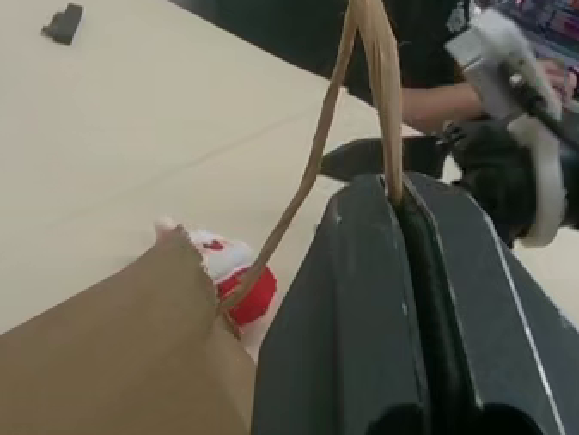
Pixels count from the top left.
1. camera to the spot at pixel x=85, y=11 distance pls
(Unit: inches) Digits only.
29.7
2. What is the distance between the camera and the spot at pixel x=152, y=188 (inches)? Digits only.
20.0
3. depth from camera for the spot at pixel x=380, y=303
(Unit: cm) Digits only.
6.5
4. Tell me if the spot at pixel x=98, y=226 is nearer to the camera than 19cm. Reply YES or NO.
NO.
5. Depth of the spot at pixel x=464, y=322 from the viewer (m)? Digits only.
0.064
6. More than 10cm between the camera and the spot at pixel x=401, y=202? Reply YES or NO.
NO.
